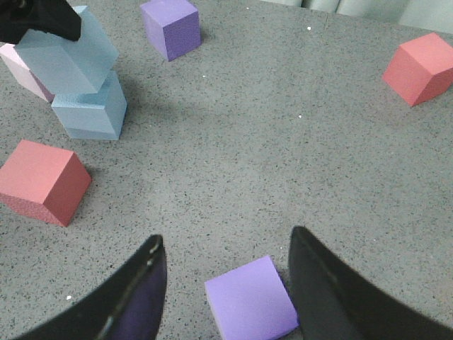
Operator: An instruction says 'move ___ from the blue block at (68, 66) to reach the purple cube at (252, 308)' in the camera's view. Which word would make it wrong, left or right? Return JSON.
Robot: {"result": "left"}
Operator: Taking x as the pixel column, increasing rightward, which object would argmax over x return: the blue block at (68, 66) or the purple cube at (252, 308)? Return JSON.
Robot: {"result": "the purple cube"}
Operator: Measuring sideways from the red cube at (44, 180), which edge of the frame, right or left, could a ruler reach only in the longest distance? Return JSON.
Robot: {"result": "right"}
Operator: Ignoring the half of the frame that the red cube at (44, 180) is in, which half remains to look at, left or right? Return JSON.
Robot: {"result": "right"}
